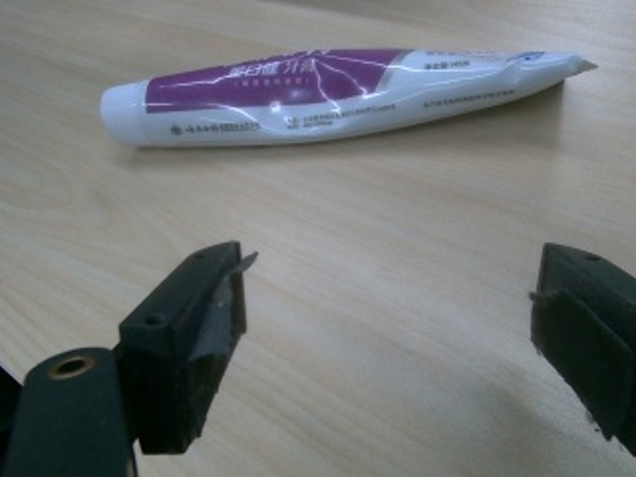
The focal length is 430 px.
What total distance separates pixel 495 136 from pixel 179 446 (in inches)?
6.29

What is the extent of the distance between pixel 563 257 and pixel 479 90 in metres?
0.10

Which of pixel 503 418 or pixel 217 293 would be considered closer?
pixel 217 293

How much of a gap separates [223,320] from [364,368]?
0.07 meters

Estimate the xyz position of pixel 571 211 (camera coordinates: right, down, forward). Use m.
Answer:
(0.091, -0.010, 0.148)

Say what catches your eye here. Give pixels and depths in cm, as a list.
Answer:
- toothpaste [326, 92]: 17.5 cm

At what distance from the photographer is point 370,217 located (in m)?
0.17

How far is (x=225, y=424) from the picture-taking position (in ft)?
0.45

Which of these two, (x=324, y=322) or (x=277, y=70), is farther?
(x=277, y=70)

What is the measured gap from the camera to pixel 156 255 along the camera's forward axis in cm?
18.0

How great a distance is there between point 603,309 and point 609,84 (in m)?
0.15

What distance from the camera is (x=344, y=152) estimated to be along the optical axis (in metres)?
0.19

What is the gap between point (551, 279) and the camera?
82 millimetres

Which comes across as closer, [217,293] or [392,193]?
[217,293]

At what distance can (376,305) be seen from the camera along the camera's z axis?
147 millimetres

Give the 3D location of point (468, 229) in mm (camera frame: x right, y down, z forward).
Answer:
(55, -3, 154)

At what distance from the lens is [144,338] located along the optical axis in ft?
0.22

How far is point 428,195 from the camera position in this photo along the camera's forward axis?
0.544ft
